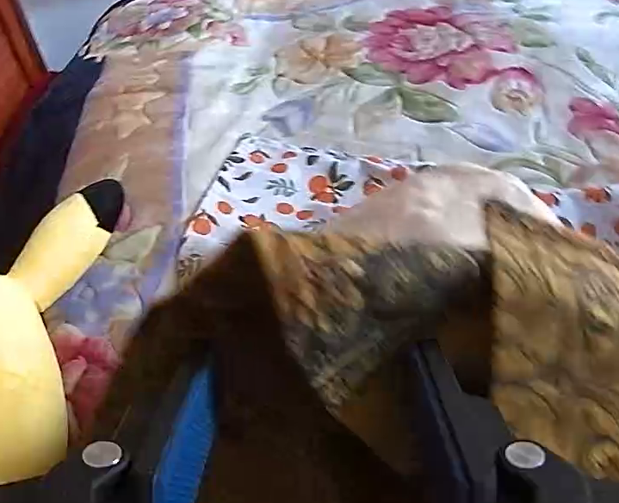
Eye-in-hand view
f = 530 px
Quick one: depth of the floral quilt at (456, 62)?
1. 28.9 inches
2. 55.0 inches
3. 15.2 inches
1
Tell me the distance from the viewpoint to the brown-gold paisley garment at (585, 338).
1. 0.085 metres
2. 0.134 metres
2
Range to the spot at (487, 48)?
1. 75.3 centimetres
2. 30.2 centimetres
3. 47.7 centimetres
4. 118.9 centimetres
1
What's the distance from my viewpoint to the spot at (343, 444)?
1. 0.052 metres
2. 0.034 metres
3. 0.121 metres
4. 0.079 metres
3
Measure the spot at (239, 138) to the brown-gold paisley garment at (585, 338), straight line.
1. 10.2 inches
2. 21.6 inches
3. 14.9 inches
2
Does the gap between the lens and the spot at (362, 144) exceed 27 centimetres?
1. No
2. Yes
2
